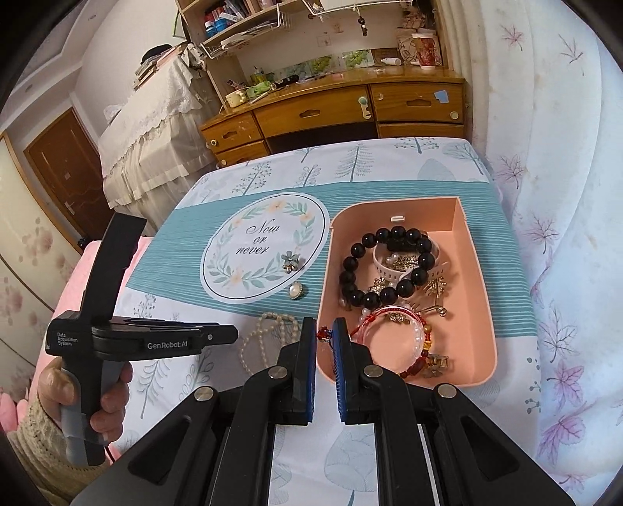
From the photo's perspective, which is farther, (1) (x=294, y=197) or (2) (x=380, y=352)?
(1) (x=294, y=197)

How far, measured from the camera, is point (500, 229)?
22.3cm

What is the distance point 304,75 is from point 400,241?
1392mm

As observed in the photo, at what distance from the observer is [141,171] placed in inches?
44.52

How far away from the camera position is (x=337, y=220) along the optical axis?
23.5 centimetres

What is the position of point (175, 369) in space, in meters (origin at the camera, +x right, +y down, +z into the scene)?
(-0.181, 0.124, 0.235)

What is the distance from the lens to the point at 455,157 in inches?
13.04

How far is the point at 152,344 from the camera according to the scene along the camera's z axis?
0.388 feet

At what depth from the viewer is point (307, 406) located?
0.222ft

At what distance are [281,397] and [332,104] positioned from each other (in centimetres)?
95.0

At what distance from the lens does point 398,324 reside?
0.655 ft

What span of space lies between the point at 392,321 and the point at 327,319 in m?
0.060

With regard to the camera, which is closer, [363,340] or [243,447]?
[243,447]

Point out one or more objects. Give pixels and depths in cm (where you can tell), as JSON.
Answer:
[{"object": "black bead bracelet", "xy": [361, 272]}, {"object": "peach rounded tray", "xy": [481, 295], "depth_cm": 15.4}, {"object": "red-beaded trinket", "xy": [324, 334]}]

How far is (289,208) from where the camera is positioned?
35.3 centimetres

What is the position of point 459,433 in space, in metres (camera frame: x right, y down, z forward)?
(0.039, 0.046, 0.047)

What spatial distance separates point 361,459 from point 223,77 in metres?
1.604

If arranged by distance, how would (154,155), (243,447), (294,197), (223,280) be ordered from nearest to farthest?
(243,447) → (223,280) → (294,197) → (154,155)
